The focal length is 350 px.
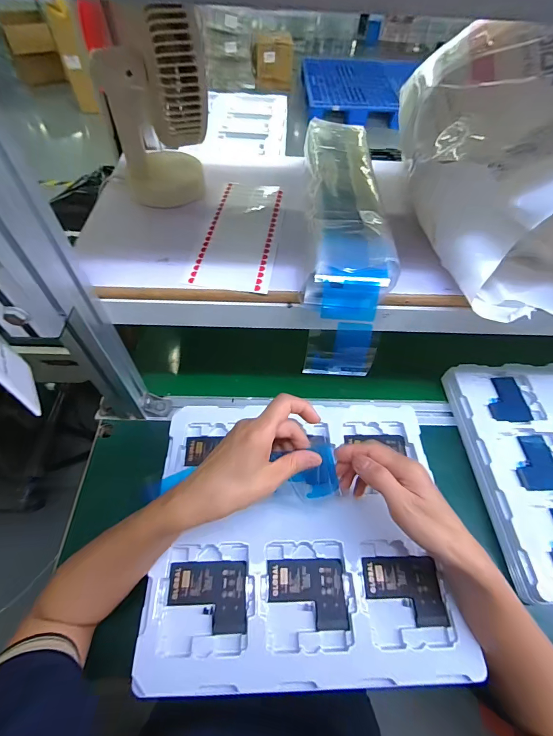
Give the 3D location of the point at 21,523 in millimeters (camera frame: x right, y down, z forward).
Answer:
(-909, 556, 1230)

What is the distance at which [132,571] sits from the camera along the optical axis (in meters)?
0.33

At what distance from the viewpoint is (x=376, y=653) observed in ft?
1.05

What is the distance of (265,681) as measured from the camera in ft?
1.00

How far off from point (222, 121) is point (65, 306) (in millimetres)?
586

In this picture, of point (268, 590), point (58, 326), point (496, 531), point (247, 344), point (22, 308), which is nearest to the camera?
point (22, 308)

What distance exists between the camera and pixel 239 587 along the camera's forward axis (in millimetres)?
348

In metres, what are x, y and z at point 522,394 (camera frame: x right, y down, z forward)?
(0.383, 0.042, 0.536)

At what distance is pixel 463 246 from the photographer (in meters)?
0.34

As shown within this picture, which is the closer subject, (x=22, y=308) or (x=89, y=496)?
(x=22, y=308)

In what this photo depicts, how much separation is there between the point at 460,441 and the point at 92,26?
0.71 metres

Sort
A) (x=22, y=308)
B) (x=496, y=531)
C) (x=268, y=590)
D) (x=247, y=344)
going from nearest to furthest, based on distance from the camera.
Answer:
1. (x=22, y=308)
2. (x=268, y=590)
3. (x=496, y=531)
4. (x=247, y=344)

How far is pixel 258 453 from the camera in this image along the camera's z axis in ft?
0.96

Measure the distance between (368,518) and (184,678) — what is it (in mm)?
224

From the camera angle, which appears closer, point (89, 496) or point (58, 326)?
point (58, 326)

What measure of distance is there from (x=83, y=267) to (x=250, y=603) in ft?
1.38

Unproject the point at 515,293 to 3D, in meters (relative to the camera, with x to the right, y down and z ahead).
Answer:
(0.249, -0.078, 0.360)

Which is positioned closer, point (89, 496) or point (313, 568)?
point (313, 568)

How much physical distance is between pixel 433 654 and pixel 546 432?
1.142ft

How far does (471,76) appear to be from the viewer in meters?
0.38

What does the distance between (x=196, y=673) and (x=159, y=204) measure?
52.6 centimetres

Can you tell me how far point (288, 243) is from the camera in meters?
0.41

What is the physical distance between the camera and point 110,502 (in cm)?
48.4
